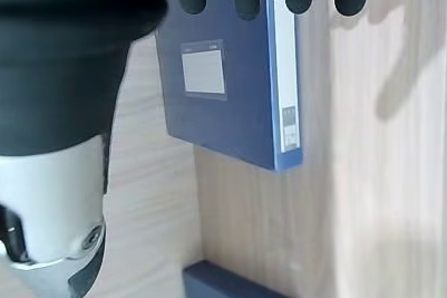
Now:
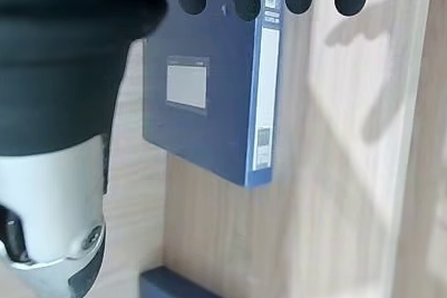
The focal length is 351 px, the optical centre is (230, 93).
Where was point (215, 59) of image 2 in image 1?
[229, 42]
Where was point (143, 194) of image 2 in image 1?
[174, 190]
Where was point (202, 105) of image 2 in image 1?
[221, 90]
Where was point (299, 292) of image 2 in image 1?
[346, 276]
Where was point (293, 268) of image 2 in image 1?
[337, 251]
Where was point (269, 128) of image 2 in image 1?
[293, 106]
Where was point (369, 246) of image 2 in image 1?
[418, 221]
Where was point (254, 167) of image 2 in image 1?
[283, 149]
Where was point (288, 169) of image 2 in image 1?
[319, 147]
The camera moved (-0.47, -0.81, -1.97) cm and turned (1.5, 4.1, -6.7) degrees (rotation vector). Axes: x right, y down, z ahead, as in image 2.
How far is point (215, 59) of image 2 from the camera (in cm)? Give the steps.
Match in image 1: (229, 42)
Lens distortion: small
Without the rotation = (229, 42) rotated by (-1.5, -4.1, 6.7) degrees = (209, 50)
Disparity in y = 50 − 59 = -9 px, too small to triangulate
Depth by eye ≈ 37.1 cm
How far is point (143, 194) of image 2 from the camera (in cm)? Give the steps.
Match in image 1: (174, 190)
Lens distortion: small
Without the rotation = (174, 190) rotated by (-1.5, -4.1, 6.7) degrees = (136, 193)
Disparity in x = 136 − 143 = -7 px, too small to triangulate
Depth by eye ≈ 52.2 cm
